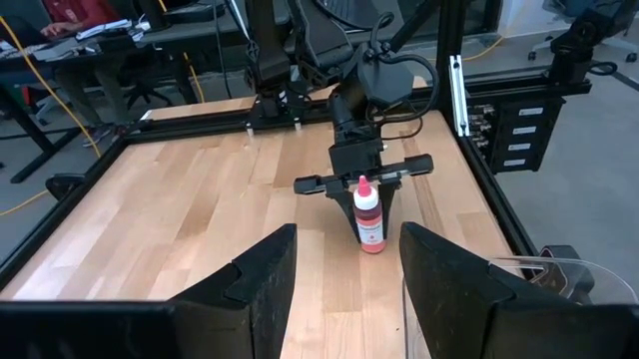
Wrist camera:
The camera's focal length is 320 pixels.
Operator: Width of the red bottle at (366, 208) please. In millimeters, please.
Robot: I'd say 31 millimeters.
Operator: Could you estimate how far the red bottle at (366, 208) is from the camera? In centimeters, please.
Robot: It's about 37 centimeters away.
